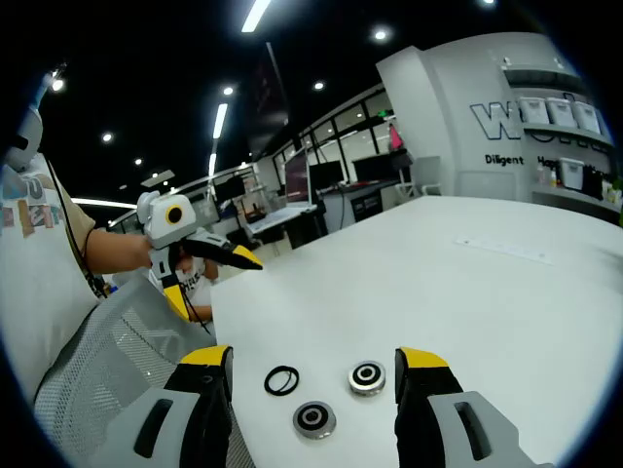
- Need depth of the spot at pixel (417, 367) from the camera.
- 10.4 centimeters
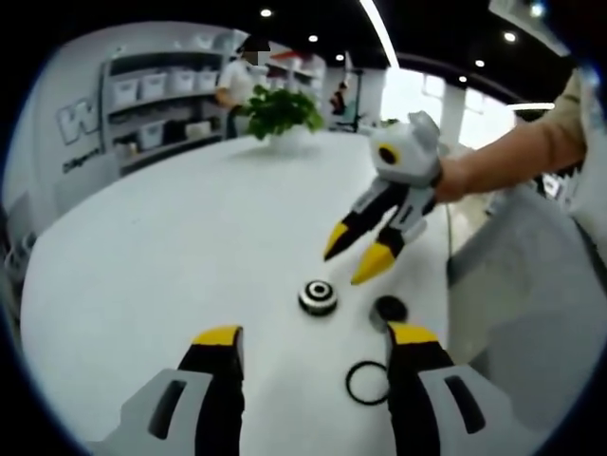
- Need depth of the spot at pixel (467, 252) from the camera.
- 25.5 centimeters
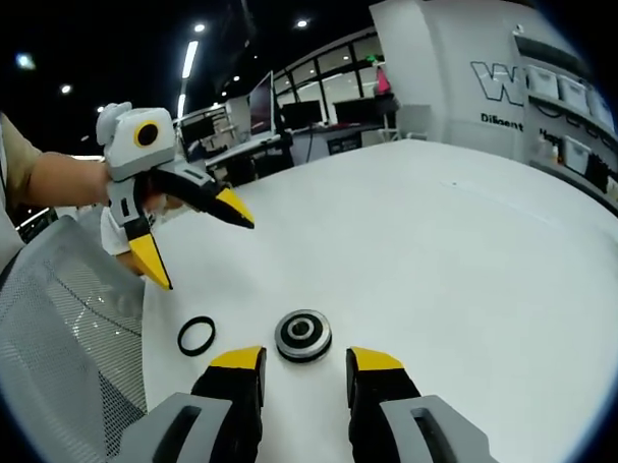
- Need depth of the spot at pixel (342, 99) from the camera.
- 314.0 centimeters
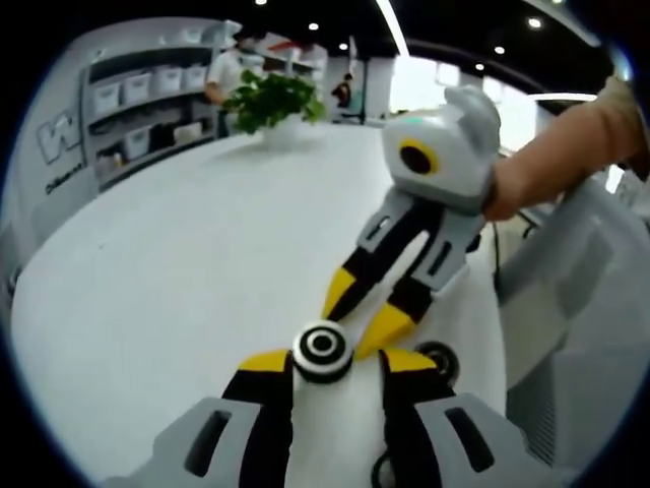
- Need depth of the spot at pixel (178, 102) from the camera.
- 155.1 centimeters
